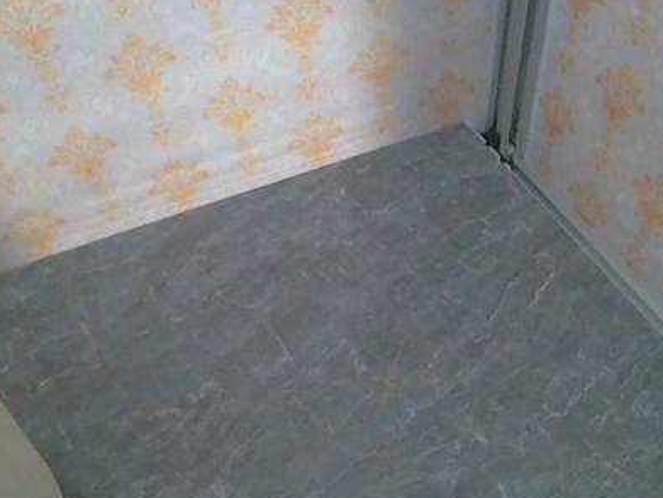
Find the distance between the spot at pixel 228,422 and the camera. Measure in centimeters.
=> About 49.2 centimeters from the camera.
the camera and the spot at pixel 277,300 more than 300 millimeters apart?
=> yes
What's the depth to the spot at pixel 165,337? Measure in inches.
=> That's 21.8 inches.
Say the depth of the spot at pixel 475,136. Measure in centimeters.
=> Somewhere near 70.6 centimeters.
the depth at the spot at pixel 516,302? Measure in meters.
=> The spot at pixel 516,302 sits about 0.552 meters away.
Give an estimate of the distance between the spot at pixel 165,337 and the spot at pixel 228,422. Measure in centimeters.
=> Close to 10.5 centimeters.
